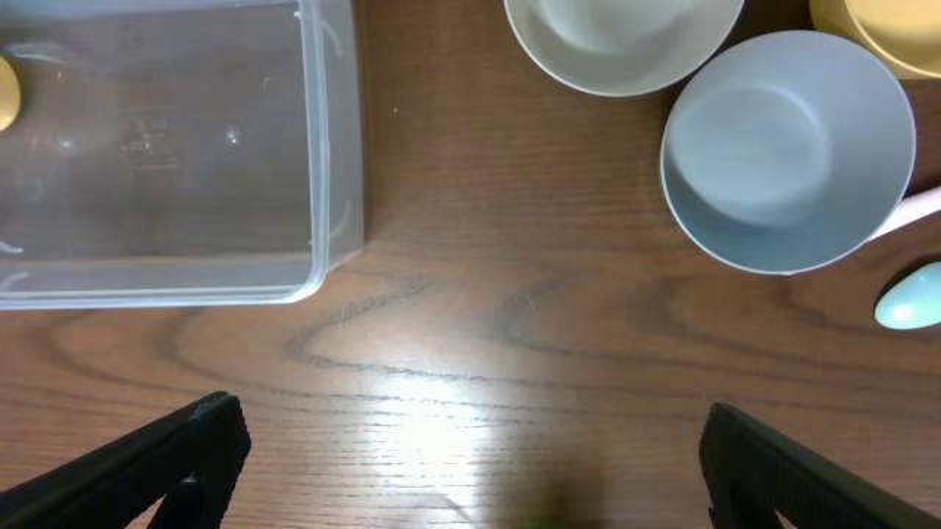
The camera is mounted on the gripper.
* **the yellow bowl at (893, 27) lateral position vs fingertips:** 24 cm right
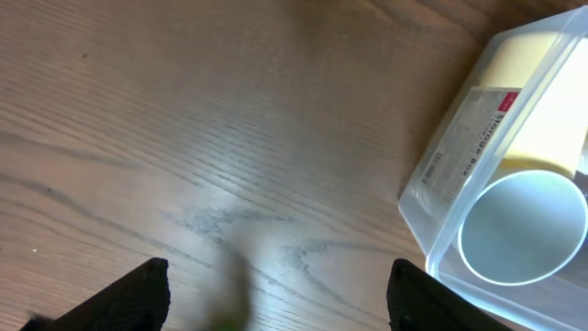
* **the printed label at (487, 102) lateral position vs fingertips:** 14 cm right
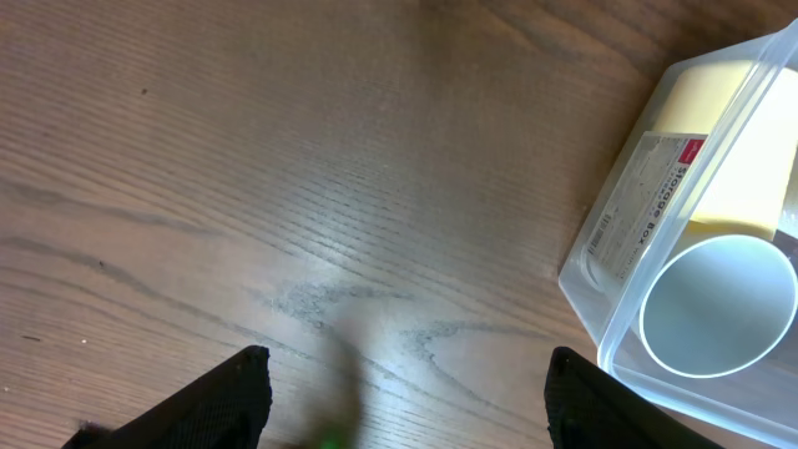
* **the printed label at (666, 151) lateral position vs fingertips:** 14 cm right
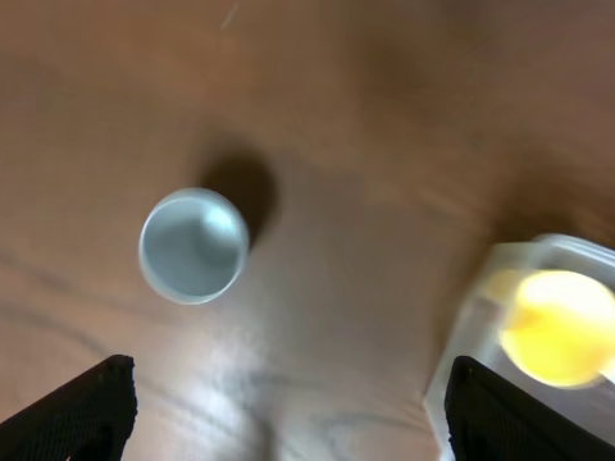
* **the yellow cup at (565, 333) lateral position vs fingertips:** 20 cm right
